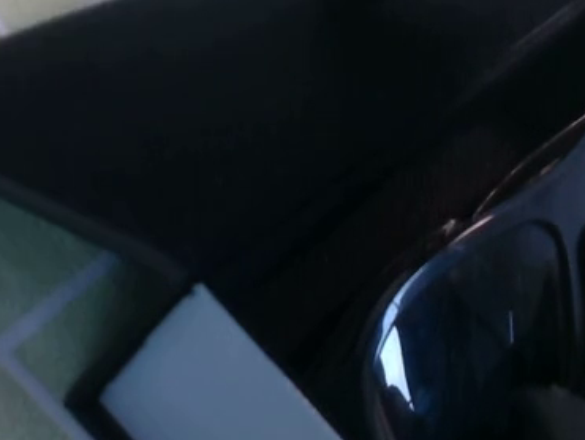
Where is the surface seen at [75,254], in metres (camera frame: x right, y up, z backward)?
(-0.033, -0.005, -0.145)

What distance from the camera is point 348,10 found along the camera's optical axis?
7.54 inches

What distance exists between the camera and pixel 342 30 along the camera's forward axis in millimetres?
188

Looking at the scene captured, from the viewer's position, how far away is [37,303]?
136mm

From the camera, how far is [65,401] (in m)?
0.130

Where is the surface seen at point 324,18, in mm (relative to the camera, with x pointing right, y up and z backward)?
(6, 39, -191)

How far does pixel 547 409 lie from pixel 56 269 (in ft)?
0.239

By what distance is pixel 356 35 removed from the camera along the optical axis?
188 millimetres

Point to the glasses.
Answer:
(528, 298)

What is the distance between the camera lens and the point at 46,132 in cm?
14.6

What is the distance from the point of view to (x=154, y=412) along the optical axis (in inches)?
5.19

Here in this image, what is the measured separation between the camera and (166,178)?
0.144m

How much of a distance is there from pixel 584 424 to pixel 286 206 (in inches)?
2.41
